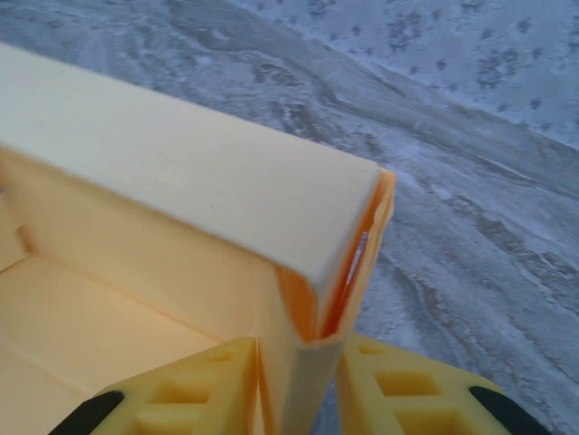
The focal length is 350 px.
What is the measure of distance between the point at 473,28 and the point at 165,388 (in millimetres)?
467

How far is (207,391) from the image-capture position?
0.233 feet

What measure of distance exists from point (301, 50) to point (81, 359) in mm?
385

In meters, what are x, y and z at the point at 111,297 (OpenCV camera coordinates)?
(-0.069, 0.031, 0.135)

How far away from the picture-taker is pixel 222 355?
80 millimetres

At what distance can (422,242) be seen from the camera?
229mm

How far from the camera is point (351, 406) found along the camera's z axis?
0.07 metres

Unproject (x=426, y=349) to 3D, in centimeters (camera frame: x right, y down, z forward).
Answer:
(6.8, 6.6, 17.6)

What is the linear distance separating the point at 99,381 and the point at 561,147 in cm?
45.7

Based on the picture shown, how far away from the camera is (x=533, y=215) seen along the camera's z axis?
276mm

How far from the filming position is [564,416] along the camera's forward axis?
0.17 metres

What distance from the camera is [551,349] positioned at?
0.631ft

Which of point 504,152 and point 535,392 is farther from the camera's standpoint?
point 504,152

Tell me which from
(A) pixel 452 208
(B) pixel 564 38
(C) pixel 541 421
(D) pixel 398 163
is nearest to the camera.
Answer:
(C) pixel 541 421

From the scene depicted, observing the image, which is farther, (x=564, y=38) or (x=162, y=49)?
(x=564, y=38)

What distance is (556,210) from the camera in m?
0.29

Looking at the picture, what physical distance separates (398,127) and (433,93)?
109 mm
